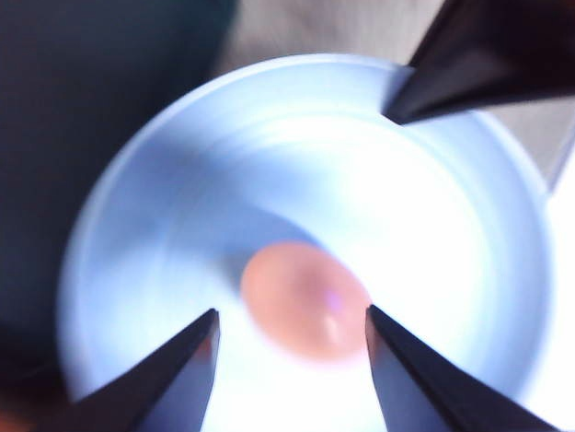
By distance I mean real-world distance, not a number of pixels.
Distance from pixel (173, 72) to pixel (329, 10)?
Answer:
They're about 10.2 centimeters apart.
Need depth of pixel (376, 231) from the camera.
Answer:
Somewhere near 20.7 centimeters.
Is it the case that pixel (311, 110) is closer to the camera than pixel (541, 11)?
Answer:
No.
Camera distance of pixel (329, 10)?
Answer:
The depth is 25.7 centimeters.
what depth is pixel (173, 72) at
Answer:
Pixel (173, 72) sits about 24.7 centimeters away.
If I'm looking through this camera, how far away is pixel (315, 109)?
Answer:
About 22.4 centimeters from the camera.
